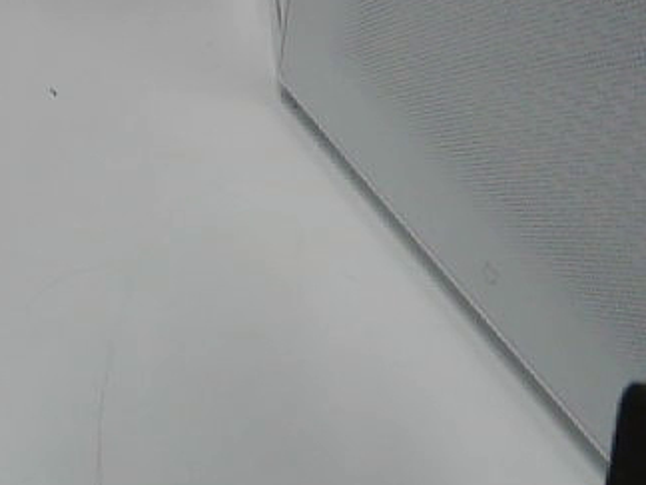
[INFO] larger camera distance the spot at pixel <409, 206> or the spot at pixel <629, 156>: the spot at pixel <409, 206>
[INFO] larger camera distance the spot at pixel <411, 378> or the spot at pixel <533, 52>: the spot at pixel <411, 378>
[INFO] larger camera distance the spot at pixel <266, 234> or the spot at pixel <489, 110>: the spot at pixel <266, 234>
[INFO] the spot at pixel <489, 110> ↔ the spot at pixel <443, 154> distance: 4.0 cm
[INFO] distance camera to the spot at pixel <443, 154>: 43.3 cm
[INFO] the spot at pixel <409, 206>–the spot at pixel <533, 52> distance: 12.0 cm
